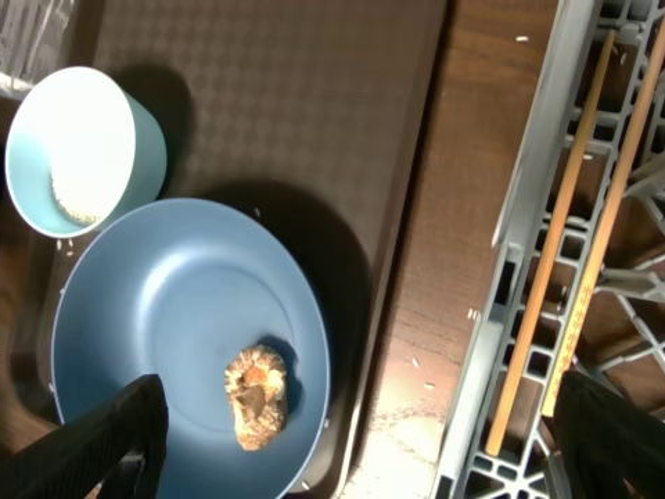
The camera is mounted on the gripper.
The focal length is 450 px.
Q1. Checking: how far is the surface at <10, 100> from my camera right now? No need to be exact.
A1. 41 centimetres

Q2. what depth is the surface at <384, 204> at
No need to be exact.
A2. 29 centimetres

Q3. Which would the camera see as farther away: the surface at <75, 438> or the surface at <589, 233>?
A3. the surface at <589, 233>

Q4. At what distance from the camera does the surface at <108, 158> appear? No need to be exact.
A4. 35 centimetres

